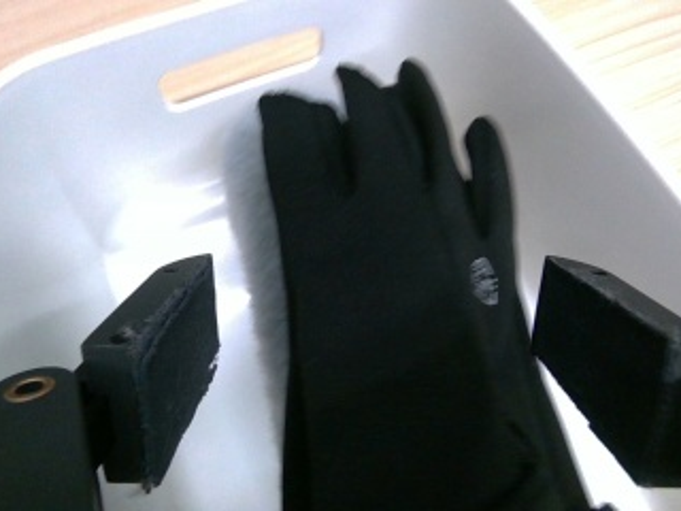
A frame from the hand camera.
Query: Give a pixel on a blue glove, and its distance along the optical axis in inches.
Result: can't see any blue glove
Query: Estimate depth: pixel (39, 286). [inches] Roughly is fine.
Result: 6 inches
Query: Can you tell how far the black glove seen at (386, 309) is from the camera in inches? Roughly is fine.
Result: 7 inches
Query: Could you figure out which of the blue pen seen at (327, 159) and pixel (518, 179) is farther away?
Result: blue pen not found
